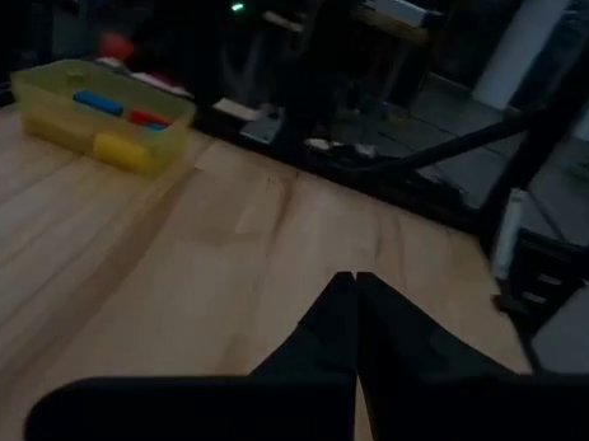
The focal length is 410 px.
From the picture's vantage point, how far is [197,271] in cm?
42.2

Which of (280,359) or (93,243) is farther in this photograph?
(93,243)

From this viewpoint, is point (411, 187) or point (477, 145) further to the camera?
point (411, 187)

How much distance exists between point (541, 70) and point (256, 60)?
11.642 ft

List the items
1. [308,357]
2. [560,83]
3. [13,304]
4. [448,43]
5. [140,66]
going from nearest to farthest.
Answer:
1. [308,357]
2. [13,304]
3. [140,66]
4. [560,83]
5. [448,43]

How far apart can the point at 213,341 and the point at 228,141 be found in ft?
1.32

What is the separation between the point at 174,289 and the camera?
1.291 ft

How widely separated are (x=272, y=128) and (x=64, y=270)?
1.439 ft

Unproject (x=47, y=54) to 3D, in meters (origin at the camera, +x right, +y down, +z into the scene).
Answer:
(-1.212, -0.821, 2.092)

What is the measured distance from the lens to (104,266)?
390mm

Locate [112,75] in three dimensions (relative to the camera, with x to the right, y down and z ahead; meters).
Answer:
(-0.252, -0.202, 0.587)

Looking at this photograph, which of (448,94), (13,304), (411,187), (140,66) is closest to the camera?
(13,304)

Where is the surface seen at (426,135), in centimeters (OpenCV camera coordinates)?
(121.9, -78.2, 371.6)

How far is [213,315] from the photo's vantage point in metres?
0.38

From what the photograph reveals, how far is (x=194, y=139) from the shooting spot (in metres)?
0.66

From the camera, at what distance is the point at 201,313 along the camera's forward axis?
14.99 inches

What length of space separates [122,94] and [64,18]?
3283 millimetres

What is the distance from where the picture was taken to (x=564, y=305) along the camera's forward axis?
0.73 m

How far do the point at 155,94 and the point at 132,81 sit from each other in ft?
0.11

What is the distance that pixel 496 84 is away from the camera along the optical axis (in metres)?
4.71

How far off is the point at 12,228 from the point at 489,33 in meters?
5.19

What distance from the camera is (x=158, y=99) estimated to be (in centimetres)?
59.1

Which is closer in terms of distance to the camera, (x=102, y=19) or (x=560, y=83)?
(x=560, y=83)
